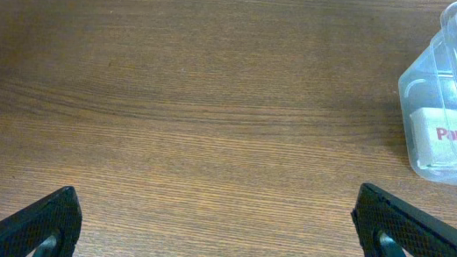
For the fingers to point straight at the container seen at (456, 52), how much horizontal and vertical travel is needed? Reply in plain English. Answer: Correction is 17.9 centimetres to the right and 1.1 centimetres up.
Teleop check — nudging the hand 30 centimetres forward, would it still be short of the container? Answer: No
